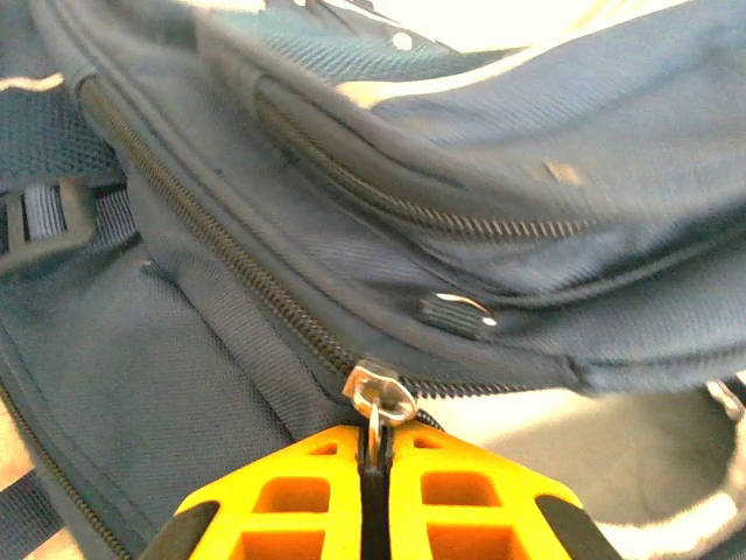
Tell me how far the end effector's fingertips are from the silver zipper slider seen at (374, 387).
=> roughly 0.017 metres
